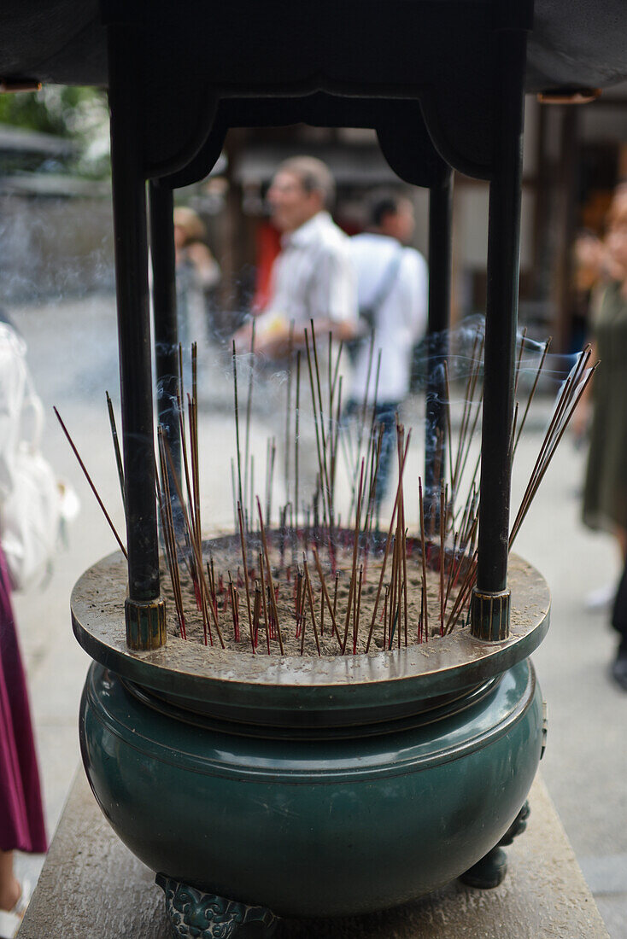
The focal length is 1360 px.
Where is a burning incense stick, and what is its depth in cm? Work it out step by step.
Location: (90, 482)
Edges: (53, 407), (128, 557)
Apparent size = √((128 − 53)² + (557 − 407)²) = 168 px
Real size ≈ 18.9 cm
Depth = focal length × real size / apparent size = 1360 × 18.9 / 168 = 153.0 cm
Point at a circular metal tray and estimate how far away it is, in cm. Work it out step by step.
Location: (305, 676)
Edges: (79, 642), (523, 657)
Apparent size = √((523 − 79)² + (657 − 642)²) = 444 px
Real size ≈ 48.4 cm
Depth = focal length × real size / apparent size = 1360 × 48.4 / 444 = 148.3 cm
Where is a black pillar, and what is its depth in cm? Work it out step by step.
Location: (499, 329)
Edges: (489, 638), (508, 5)
Apparent size = √((508 − 489)² + (638 − 5)²) = 633 px
Real size ≈ 70.1 cm
Depth = focal length × real size / apparent size = 1360 × 70.1 / 633 = 150.6 cm
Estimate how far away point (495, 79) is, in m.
1.469
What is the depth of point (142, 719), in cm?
154.5
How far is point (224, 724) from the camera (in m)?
1.498
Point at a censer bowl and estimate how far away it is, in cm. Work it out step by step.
Location: (306, 766)
Edges: (84, 750), (535, 761)
Apparent size = √((535 − 84)² + (761 − 750)²) = 451 px
Real size ≈ 49.3 cm
Depth = focal length × real size / apparent size = 1360 × 49.3 / 451 = 148.7 cm
